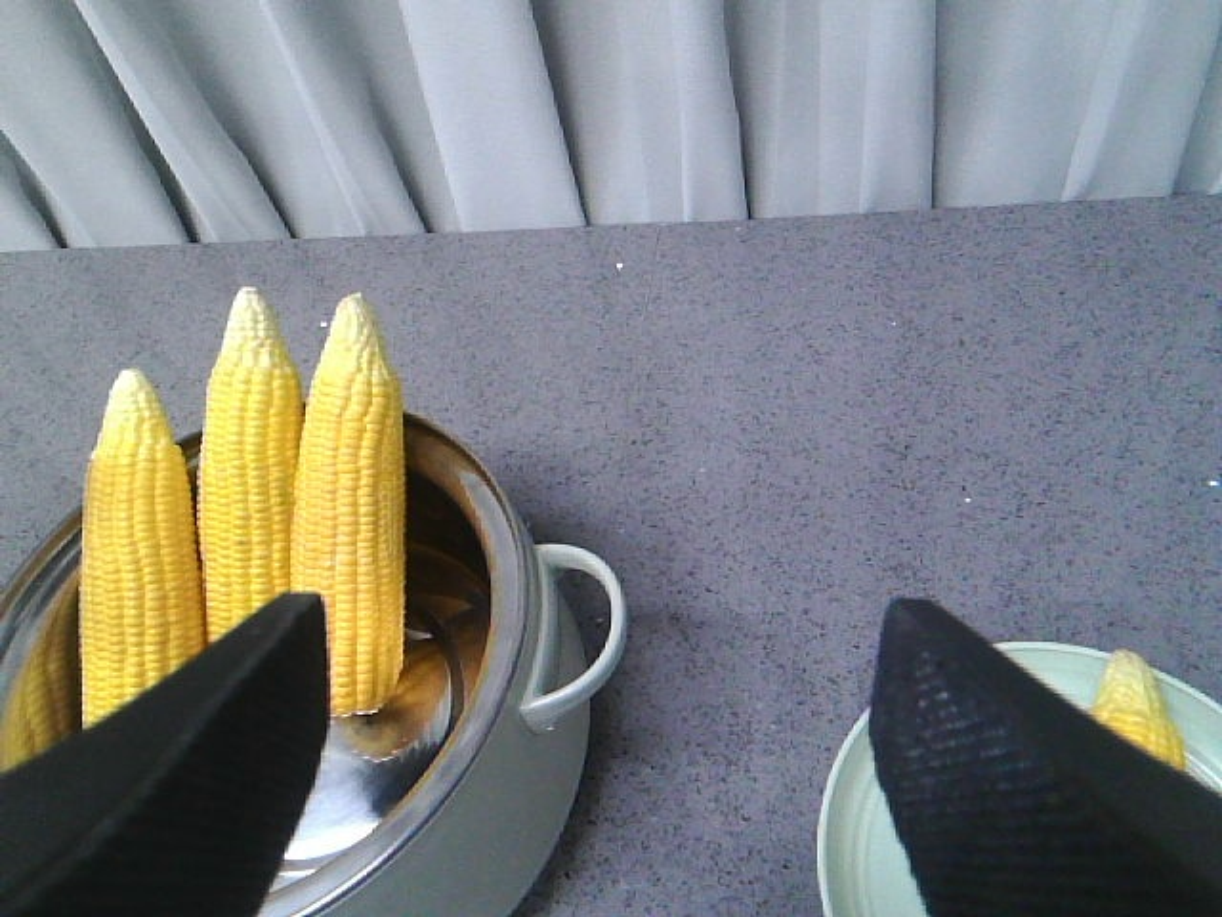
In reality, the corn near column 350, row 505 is 4 cm wide.
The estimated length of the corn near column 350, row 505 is 18 cm.
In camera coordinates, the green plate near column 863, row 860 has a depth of 40 cm.
